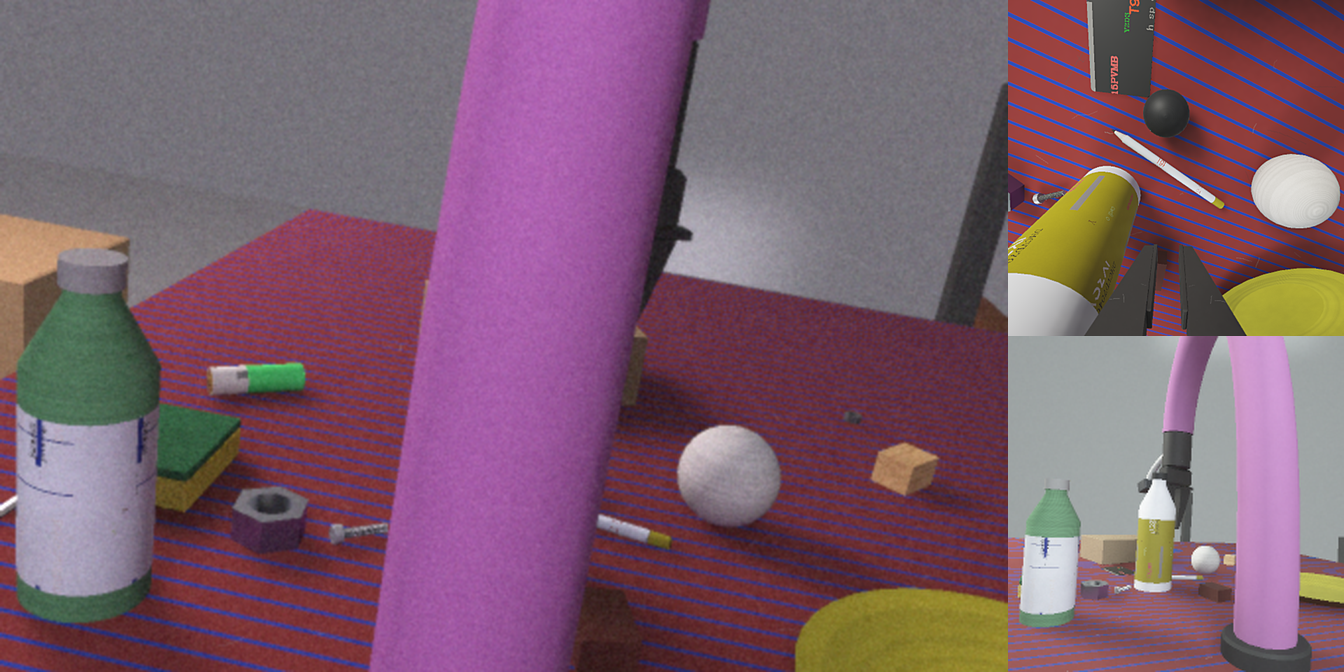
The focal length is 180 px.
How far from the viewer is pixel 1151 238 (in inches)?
9.12

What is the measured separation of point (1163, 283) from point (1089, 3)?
1.073 feet

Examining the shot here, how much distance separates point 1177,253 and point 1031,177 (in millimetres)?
198

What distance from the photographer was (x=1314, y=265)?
0.257 meters

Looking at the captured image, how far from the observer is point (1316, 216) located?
0.143 m

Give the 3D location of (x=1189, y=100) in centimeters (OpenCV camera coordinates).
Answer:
(1.2, -6.3, 17.1)

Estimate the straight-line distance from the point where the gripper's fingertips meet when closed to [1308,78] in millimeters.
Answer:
189

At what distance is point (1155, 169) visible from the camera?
0.643 feet

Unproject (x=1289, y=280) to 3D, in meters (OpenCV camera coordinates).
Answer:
(0.155, 0.154, 0.254)

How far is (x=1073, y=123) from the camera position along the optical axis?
175 mm

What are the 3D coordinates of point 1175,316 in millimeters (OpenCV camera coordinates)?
(-1, 240, 293)

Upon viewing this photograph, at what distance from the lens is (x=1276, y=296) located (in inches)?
10.75

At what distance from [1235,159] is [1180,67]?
0.345 feet

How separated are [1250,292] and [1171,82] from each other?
30.0 cm

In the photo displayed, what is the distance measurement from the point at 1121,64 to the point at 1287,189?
17.3cm

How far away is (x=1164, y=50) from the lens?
0.155 meters

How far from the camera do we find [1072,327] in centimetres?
7.2

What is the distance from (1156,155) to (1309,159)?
0.136m

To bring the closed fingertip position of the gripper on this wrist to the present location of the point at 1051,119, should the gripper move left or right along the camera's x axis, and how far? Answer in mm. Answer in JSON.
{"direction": "left", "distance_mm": 117}

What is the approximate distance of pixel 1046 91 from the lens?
0.163 m
